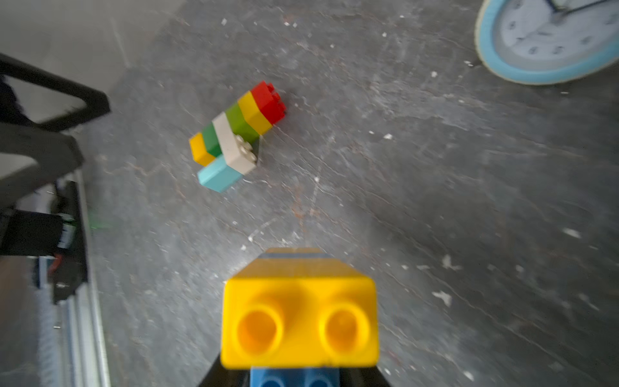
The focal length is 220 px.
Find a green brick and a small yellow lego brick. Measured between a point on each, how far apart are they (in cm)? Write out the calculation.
Green brick: pixel (241, 128), depth ~ 24.2 cm
Small yellow lego brick: pixel (299, 305), depth ~ 5.5 cm
Gap in the image plane ~ 11.4 cm
Depth gap = 24.2 - 5.5 = 18.7 cm
Distance = sqrt(gap in the image plane**2 + depth gap**2) = sqrt(11.4**2 + 18.7**2) = 21.9 cm
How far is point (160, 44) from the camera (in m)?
0.40
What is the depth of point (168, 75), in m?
0.36
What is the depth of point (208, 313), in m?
0.23
